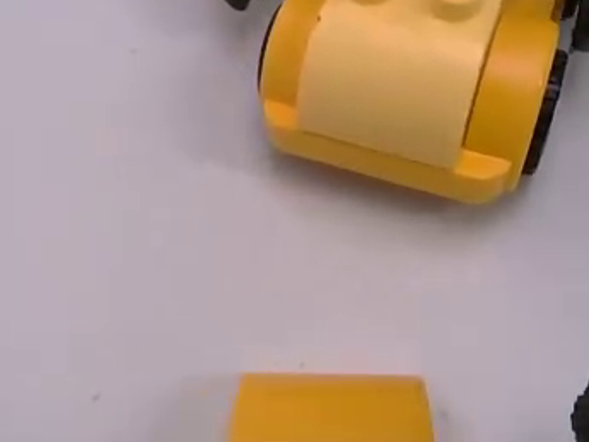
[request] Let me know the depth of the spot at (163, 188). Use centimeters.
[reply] Roughly 15.7 centimeters.
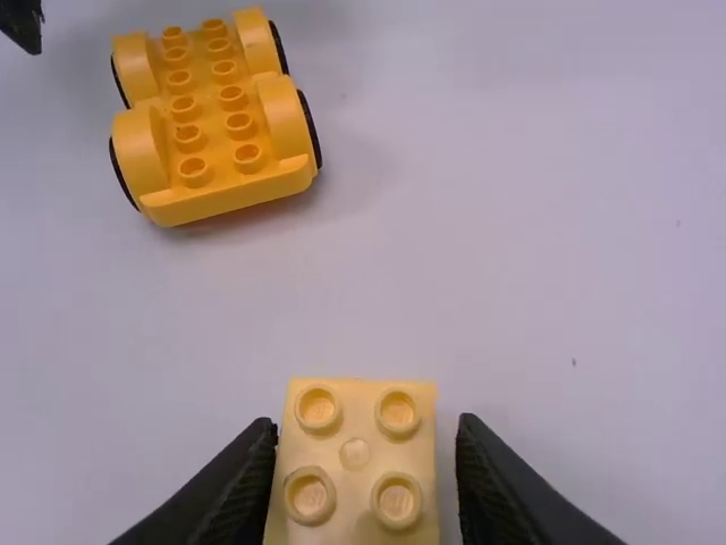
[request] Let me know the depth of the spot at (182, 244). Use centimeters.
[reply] Roughly 14.5 centimeters.
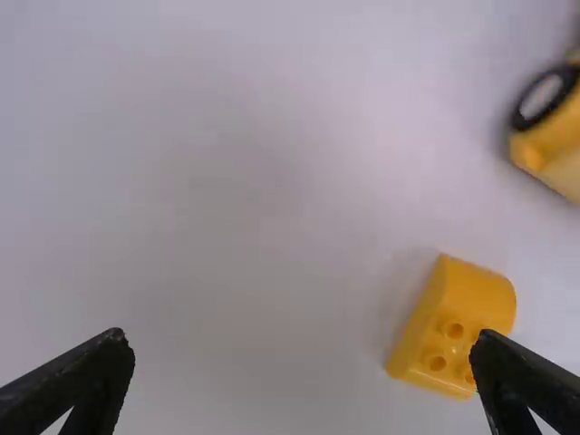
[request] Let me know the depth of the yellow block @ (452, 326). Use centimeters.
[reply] Roughly 14.2 centimeters.
